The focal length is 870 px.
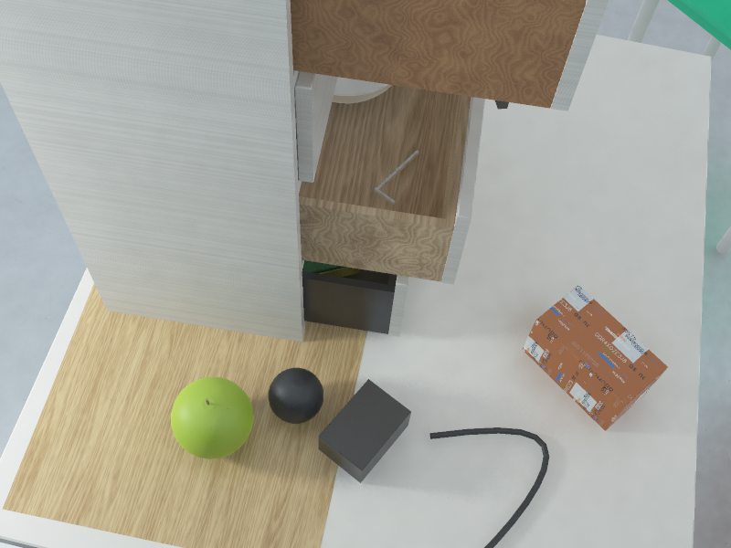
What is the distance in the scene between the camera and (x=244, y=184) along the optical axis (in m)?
0.710

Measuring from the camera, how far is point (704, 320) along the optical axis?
5.771ft

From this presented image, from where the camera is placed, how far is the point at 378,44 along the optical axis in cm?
57.9

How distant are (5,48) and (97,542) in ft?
1.556

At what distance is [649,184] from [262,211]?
0.558m

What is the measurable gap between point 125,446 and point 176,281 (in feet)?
0.578

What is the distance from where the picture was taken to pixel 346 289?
876mm

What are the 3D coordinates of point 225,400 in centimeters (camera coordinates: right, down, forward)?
(-13.5, 12.2, 84.0)

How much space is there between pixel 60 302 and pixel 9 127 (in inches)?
18.57

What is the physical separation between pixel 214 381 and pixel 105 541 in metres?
0.184

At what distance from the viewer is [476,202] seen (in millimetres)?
1056

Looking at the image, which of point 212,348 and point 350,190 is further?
point 212,348

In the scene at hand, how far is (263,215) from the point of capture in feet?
2.444

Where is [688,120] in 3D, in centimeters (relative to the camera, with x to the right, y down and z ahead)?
(41.9, -20.0, 113.5)

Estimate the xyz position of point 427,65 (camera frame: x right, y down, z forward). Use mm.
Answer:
(42, -141, 589)

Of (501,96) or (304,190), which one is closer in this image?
(501,96)

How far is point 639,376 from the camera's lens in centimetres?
86.9

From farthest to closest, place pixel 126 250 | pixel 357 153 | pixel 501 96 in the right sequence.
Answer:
1. pixel 357 153
2. pixel 126 250
3. pixel 501 96

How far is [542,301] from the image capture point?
3.253ft

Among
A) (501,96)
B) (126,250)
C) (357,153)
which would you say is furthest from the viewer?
(357,153)

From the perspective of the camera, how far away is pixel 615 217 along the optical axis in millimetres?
1053

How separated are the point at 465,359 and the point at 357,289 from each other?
160 millimetres
